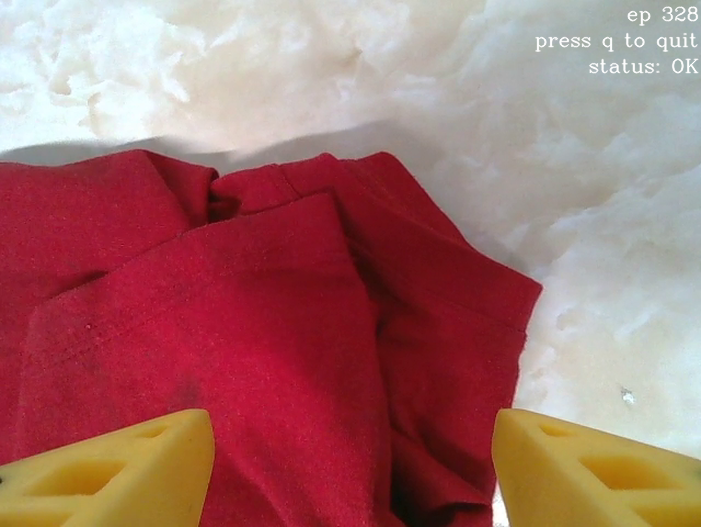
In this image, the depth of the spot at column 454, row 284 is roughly 158 millimeters.
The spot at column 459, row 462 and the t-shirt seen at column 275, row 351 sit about 77 millimeters from each other.
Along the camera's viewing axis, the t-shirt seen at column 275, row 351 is 150 millimeters out.
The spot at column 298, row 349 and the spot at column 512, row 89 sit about 134 millimeters from each other.
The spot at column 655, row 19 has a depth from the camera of 164 millimeters.
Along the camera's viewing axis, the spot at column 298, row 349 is 150 millimeters out.
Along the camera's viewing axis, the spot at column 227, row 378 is 156 millimeters out.
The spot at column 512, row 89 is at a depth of 174 millimeters.
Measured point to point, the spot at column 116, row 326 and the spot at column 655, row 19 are 240 millimeters apart.
